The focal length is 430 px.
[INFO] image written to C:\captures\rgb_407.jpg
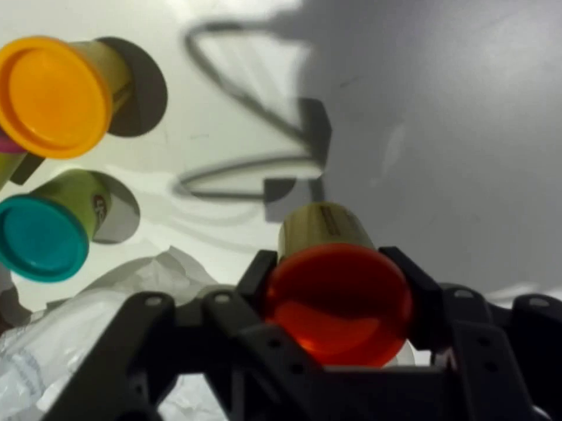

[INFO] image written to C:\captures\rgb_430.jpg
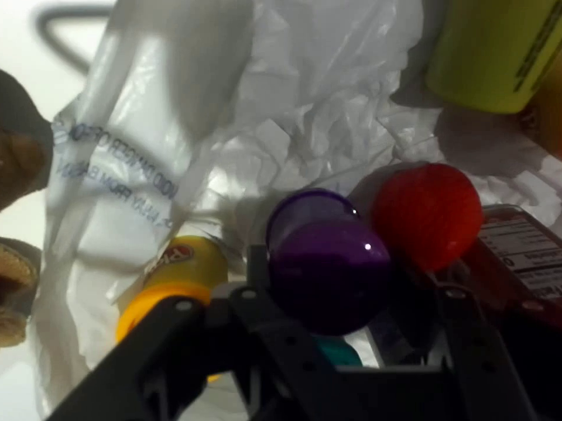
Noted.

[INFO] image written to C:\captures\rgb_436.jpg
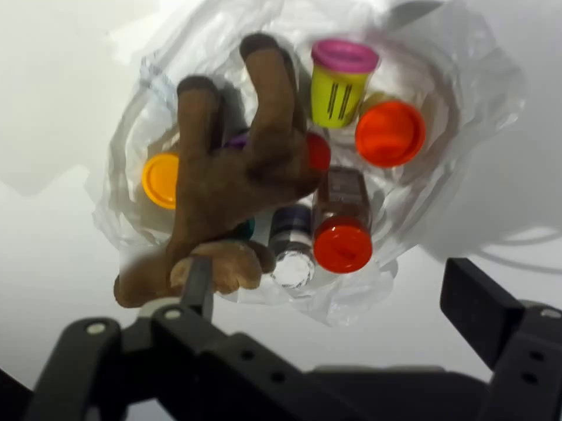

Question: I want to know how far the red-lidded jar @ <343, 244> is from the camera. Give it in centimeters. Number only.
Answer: 33.3

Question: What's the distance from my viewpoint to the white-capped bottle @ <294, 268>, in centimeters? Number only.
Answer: 37.5

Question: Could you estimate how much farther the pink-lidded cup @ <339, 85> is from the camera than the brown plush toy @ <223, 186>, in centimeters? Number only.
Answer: 4.3

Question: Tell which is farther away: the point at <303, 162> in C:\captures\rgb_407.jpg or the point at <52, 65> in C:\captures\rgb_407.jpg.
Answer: point at <303, 162> in C:\captures\rgb_407.jpg

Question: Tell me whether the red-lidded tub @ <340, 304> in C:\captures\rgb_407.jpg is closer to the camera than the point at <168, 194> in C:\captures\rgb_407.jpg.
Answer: Yep

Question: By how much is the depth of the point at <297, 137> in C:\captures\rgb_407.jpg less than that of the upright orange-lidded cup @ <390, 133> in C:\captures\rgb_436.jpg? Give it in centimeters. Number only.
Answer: 10.1

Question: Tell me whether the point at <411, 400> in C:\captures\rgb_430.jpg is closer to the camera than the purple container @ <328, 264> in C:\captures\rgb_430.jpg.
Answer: Yep

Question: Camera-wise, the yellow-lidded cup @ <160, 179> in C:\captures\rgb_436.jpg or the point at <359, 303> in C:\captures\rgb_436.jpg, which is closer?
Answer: yellow-lidded cup @ <160, 179> in C:\captures\rgb_436.jpg

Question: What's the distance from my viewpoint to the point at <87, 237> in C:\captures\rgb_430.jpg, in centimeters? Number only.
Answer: 15.1

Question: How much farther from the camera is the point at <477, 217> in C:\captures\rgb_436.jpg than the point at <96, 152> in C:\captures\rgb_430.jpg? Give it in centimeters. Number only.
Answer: 29.5

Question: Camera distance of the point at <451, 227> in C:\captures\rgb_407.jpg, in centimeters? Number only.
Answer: 26.4

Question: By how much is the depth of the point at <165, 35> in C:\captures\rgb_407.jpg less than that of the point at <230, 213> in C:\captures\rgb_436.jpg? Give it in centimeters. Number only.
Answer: 7.4

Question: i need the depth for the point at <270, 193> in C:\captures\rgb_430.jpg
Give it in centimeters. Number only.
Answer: 19.9

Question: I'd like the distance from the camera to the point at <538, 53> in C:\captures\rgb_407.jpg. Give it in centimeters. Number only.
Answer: 21.3

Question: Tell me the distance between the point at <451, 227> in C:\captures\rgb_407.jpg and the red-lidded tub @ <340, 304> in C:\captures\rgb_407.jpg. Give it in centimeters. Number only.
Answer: 15.1

